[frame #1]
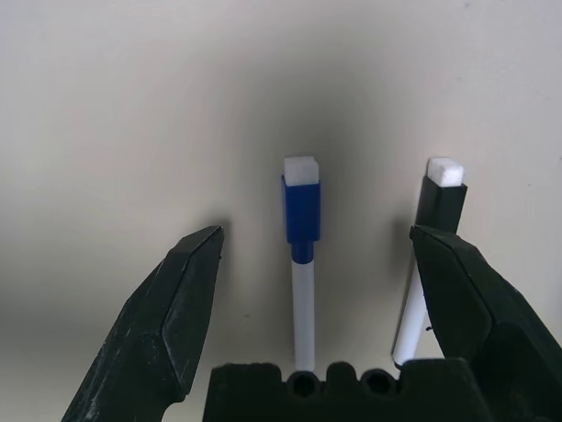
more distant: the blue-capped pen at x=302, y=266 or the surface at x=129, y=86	The blue-capped pen at x=302, y=266
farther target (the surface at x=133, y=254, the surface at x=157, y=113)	The surface at x=133, y=254
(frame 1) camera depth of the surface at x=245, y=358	180 mm
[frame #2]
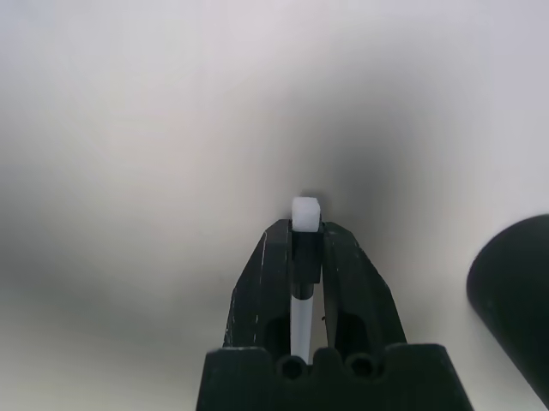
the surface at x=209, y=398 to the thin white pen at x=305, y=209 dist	77 mm
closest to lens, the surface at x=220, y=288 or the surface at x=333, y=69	The surface at x=333, y=69
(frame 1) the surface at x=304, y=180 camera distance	129 mm
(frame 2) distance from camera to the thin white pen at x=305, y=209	123 mm
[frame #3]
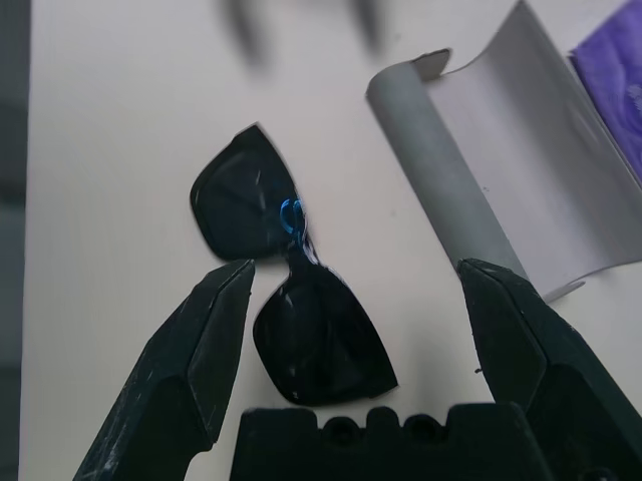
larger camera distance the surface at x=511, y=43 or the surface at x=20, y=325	The surface at x=511, y=43
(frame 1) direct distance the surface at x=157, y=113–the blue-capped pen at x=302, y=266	79 mm
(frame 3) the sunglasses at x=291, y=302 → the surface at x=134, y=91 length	141 mm
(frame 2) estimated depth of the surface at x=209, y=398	56 mm
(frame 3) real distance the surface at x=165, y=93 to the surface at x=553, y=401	219 mm
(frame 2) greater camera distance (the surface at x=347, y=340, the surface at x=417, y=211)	The surface at x=417, y=211
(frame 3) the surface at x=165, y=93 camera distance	214 mm
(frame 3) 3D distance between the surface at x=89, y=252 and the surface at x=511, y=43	263 mm
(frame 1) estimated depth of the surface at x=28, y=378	170 mm
